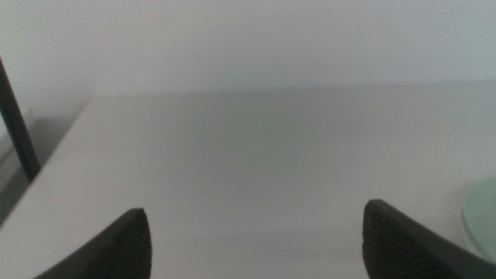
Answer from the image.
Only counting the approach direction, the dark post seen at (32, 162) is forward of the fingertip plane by 0.271 meters.
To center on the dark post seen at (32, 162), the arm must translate left.
